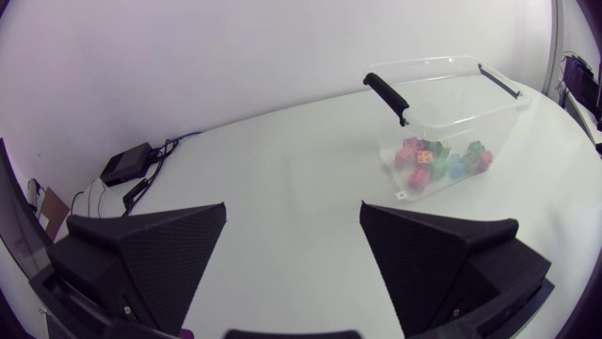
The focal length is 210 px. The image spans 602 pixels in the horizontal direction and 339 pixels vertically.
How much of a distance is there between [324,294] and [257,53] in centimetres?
55.1

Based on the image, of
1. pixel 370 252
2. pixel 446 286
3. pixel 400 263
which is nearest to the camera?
pixel 446 286

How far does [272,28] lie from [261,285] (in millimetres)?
554

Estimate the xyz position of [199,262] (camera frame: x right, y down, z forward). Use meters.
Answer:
(-0.038, 0.045, 0.075)

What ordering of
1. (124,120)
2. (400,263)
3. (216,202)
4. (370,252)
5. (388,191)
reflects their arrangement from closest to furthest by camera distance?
(400,263), (370,252), (388,191), (216,202), (124,120)

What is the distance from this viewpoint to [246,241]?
0.340m

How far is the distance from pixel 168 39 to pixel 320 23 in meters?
0.407

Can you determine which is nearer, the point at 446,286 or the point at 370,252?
the point at 446,286

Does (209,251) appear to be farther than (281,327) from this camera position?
No

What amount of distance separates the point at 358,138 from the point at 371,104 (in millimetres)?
154

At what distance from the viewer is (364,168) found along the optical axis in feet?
1.303

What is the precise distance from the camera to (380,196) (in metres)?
0.342

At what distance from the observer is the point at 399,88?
1.105 feet

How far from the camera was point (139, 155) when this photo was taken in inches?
22.14

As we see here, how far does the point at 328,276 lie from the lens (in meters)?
0.267

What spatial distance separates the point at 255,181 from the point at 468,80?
52.2 centimetres

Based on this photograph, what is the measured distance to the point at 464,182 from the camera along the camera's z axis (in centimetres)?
30.4

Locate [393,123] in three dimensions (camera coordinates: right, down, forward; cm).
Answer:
(15.5, -4.5, 29.7)

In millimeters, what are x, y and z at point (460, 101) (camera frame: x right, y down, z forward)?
(374, -116, 356)

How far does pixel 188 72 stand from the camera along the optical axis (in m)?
0.523

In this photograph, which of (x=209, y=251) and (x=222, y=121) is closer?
(x=209, y=251)

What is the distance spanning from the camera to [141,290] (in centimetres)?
4.0

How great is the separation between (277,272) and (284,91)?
0.479 m
